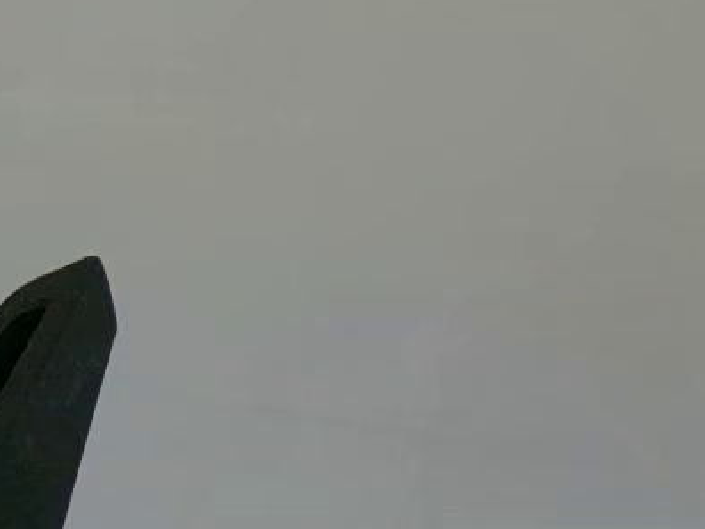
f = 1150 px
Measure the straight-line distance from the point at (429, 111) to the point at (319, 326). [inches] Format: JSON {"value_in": 6.0}
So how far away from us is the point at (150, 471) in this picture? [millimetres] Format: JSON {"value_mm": 382}
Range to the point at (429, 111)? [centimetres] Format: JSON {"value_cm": 54.1}
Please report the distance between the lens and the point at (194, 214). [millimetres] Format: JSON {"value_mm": 489}
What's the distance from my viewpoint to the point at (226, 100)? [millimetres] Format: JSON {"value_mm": 558}
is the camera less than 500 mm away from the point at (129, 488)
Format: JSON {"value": true}
